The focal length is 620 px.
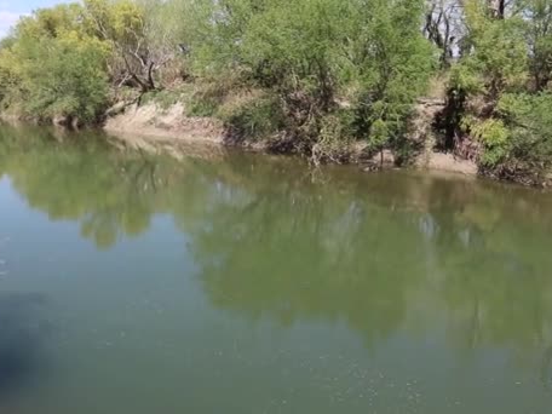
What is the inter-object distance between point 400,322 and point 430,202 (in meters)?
11.9

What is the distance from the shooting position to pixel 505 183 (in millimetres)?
27653

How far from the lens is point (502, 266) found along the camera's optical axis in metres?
17.2

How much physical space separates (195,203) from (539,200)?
1355cm

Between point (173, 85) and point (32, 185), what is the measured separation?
21.9m

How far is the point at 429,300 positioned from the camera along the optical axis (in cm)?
1450

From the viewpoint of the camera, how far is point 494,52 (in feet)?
90.5

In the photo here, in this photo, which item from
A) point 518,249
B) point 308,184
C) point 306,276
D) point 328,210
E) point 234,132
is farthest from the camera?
point 234,132

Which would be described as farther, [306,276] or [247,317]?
[306,276]

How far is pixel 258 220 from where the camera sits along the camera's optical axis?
70.5ft

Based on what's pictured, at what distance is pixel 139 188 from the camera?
88.1ft

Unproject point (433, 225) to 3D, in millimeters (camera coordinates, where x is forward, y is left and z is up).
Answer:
(21180, -5347, -636)

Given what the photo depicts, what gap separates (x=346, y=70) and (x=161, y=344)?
2073cm

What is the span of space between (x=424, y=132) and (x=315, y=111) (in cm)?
568

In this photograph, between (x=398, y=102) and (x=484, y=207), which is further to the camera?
(x=398, y=102)

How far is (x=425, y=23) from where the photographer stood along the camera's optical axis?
35.7 meters

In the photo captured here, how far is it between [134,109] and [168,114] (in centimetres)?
466

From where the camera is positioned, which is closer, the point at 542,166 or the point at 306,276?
the point at 306,276

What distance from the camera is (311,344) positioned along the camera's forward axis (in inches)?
465

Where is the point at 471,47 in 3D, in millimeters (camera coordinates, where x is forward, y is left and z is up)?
(29826, -9297, 7580)

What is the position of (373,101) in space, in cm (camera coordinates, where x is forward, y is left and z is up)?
(3037, -474, 517)

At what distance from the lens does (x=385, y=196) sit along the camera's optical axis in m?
25.1

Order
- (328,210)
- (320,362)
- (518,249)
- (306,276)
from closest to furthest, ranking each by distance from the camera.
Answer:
(320,362) → (306,276) → (518,249) → (328,210)
